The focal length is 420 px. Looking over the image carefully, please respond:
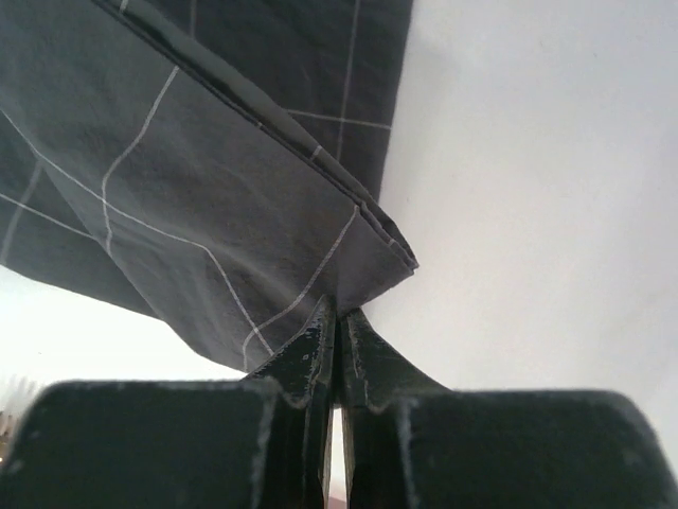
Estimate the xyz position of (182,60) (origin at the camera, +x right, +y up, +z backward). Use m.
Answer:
(-0.068, 0.082, -0.175)

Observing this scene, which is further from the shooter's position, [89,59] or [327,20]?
[327,20]

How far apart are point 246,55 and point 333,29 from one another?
0.051 m

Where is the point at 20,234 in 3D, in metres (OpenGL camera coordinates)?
(-0.176, 0.011, -0.224)

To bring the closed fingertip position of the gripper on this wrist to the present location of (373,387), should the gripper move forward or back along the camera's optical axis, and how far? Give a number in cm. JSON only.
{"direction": "back", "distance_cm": 7.7}

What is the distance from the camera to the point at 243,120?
0.175 m

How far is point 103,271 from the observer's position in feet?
0.772

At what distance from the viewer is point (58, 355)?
259 millimetres

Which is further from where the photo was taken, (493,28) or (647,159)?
(647,159)

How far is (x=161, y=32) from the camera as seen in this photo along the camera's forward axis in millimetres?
174

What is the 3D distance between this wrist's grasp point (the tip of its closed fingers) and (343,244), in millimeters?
25

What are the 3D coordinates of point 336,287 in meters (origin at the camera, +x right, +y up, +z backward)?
(-0.002, -0.013, -0.161)

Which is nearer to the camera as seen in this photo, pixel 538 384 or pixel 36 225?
pixel 36 225

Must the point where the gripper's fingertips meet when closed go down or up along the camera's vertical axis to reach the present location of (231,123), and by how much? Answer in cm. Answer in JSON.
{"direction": "up", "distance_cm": 7.3}

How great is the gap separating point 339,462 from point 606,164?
0.946 ft

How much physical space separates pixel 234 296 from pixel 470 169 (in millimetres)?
170

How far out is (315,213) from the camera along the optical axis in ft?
0.560

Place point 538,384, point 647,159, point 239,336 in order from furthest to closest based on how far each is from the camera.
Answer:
point 538,384, point 647,159, point 239,336

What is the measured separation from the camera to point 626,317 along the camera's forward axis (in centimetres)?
31.8

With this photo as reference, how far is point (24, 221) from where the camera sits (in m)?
0.221

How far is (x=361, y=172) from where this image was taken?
25.5 cm

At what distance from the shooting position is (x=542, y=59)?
260 millimetres

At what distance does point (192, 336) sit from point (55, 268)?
9.0cm

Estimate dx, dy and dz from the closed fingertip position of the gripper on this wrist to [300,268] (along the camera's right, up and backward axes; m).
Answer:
(-0.016, 0.011, -0.028)

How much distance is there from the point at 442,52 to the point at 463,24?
2.0cm

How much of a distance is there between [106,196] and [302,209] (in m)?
0.101

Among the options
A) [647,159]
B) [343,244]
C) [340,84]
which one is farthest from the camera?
[647,159]
